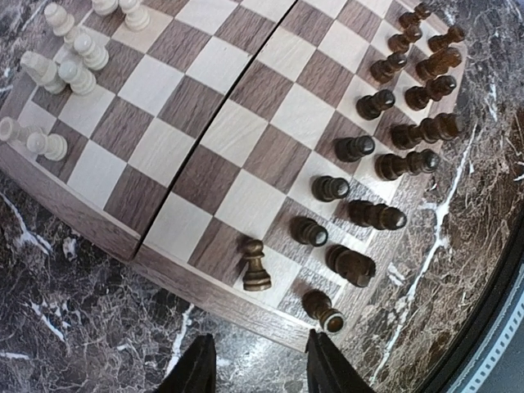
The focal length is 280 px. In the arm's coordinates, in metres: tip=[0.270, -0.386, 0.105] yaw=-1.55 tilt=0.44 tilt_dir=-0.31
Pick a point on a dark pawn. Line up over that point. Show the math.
Dark pawn: pixel (370, 106)
Where the gripper would land: (244, 291)
Gap right in the picture ≈ 0.076 m
Gap up in the picture ≈ 0.107 m
Picture right, in the arm's axes = (cos(yaw), sin(yaw)) = (cos(-1.55), sin(-1.55)) = (0.021, -1.000)
Picture up, in the arm's axes = (-sin(yaw), cos(yaw)) = (1.000, 0.021)
Move = gap right * picture right + gap up * picture up = 0.076 * (0.021, -1.000) + 0.107 * (1.000, 0.021) = (0.109, -0.074) m
New position = tip + move = (0.270, -0.386) + (0.109, -0.074) = (0.379, -0.460) m
Length of the move = sqrt(0.109^2 + (-0.074)^2) = 0.132 m
Lined up already (within 0.02 m)? 0.132 >= 0.02, so no
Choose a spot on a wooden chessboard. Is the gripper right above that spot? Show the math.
Wooden chessboard: pixel (214, 118)
Where the gripper would land: (244, 291)
Gap right in the picture ≈ -0.015 m
Gap up in the picture ≈ 0.099 m
Picture right, in the arm's axes = (cos(yaw), sin(yaw)) = (cos(-1.55), sin(-1.55)) = (0.021, -1.000)
Picture up, in the arm's axes = (-sin(yaw), cos(yaw)) = (1.000, 0.021)
Move = gap right * picture right + gap up * picture up = -0.015 * (0.021, -1.000) + 0.099 * (1.000, 0.021) = (0.099, 0.017) m
New position = tip + move = (0.270, -0.386) + (0.099, 0.017) = (0.369, -0.369) m
Length of the move = sqrt(0.099^2 + 0.017^2) = 0.100 m
Lined up (within 0.02 m)? 0.100 >= 0.02, so no
